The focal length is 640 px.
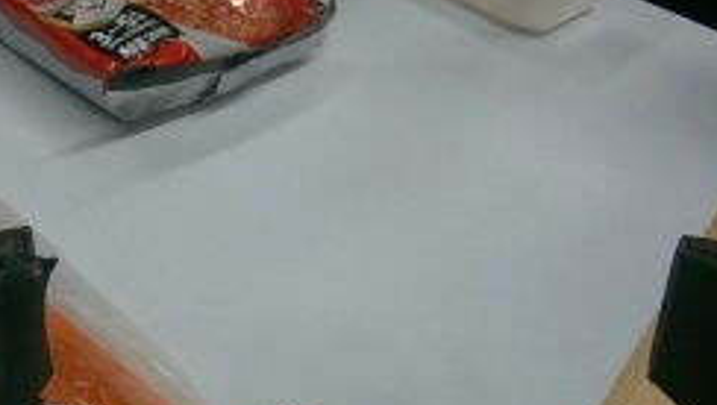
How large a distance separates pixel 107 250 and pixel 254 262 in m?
0.050

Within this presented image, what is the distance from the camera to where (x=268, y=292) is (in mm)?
214

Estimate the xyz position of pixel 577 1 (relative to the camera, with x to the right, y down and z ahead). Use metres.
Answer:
(0.147, -0.136, 0.460)

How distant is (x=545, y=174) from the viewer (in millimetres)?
321

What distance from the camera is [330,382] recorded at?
0.193 m

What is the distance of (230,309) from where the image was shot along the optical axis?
0.203 metres

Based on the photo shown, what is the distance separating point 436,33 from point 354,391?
0.931 feet

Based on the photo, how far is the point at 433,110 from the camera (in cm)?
34.2

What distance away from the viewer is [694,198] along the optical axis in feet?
1.118

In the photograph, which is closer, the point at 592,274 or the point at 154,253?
the point at 154,253

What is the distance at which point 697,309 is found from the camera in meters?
0.085

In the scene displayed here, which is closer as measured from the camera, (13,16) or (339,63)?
(13,16)

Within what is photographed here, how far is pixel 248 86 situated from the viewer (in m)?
0.312

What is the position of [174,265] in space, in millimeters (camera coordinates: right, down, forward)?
(-63, 21, 211)

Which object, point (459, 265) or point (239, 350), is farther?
point (459, 265)

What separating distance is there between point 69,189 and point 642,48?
42.2 centimetres

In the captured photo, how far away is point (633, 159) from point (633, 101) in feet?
0.241

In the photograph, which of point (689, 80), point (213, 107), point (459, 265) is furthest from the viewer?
point (689, 80)

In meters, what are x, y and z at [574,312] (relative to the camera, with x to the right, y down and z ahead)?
(0.081, 0.042, 0.249)

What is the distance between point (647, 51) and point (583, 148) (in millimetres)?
183

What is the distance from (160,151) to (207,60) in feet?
0.136

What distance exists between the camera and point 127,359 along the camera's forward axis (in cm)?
17.5

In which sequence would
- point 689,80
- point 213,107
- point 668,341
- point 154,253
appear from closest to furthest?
point 668,341, point 154,253, point 213,107, point 689,80
